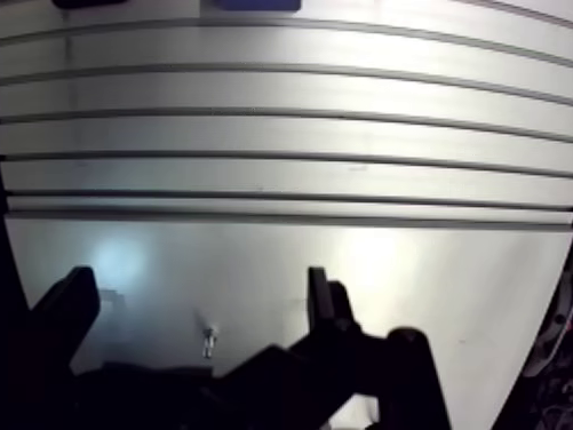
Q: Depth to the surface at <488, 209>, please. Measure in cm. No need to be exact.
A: 53 cm
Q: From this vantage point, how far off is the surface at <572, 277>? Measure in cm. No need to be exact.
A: 56 cm
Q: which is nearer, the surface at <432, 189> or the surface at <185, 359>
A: the surface at <432, 189>
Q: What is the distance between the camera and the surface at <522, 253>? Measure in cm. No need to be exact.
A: 54 cm
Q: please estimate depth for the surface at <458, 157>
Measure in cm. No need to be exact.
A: 50 cm
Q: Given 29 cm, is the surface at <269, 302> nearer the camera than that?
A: no
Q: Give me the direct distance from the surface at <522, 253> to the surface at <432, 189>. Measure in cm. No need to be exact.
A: 17 cm
